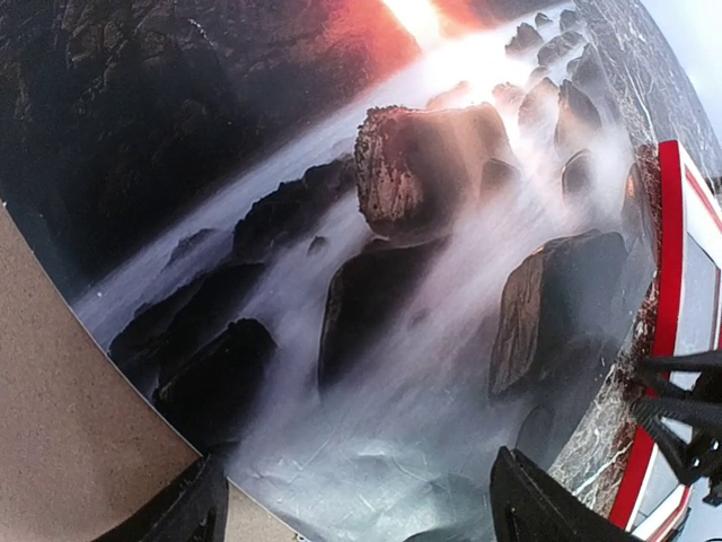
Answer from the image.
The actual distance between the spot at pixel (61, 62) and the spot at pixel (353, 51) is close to 8.9 centimeters.
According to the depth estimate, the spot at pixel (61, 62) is 7.3 centimeters from the camera.
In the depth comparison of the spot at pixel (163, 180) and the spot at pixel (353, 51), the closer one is the spot at pixel (163, 180).
